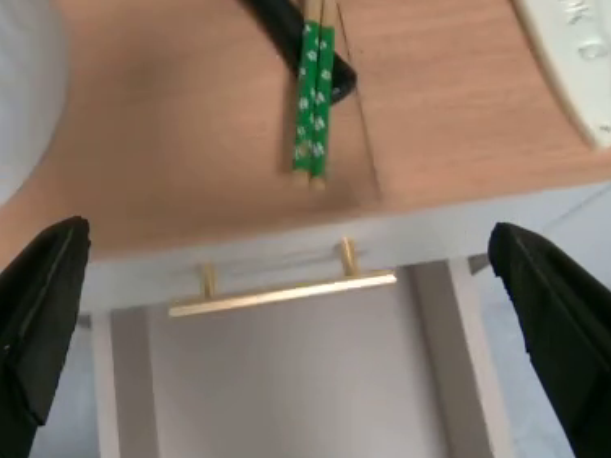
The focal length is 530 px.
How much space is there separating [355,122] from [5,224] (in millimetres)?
163

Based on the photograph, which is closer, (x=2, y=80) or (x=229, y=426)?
(x=2, y=80)

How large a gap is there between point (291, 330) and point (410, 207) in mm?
422

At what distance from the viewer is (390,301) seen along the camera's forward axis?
634mm

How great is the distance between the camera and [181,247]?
0.230m

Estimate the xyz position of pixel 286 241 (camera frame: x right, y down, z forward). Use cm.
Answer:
(-0.9, 0.6, 24.8)

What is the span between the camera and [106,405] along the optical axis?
1.543 ft

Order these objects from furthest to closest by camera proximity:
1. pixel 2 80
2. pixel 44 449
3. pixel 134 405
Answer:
pixel 44 449, pixel 134 405, pixel 2 80

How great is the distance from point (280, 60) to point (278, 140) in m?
0.041

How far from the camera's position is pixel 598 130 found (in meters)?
0.237

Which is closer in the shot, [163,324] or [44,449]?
[163,324]

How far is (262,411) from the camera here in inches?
24.44

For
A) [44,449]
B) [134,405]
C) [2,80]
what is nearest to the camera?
[2,80]

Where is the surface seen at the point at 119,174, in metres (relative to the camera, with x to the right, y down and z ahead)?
(-0.085, -0.025, 0.239)

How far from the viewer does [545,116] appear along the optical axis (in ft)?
0.811

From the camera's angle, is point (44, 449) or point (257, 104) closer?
point (257, 104)

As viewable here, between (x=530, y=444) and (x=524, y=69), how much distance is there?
86.8 centimetres

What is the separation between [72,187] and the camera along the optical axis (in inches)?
9.30

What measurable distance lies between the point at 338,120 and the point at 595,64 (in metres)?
0.112

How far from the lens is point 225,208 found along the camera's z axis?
0.234 metres

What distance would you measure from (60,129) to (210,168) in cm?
7.4

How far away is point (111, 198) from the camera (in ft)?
0.772

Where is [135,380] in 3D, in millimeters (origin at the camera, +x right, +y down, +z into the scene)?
(-177, 159, 542)
